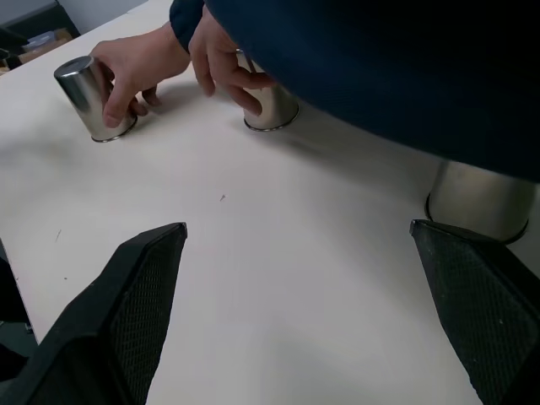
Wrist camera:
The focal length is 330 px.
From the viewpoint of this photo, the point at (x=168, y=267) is nine centimetres away.
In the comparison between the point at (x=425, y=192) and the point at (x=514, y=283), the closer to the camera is the point at (x=514, y=283).
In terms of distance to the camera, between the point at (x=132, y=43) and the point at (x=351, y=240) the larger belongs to the point at (x=132, y=43).
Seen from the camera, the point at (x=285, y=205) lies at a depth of twenty-four centimetres.
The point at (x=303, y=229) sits twenty-three centimetres from the camera.
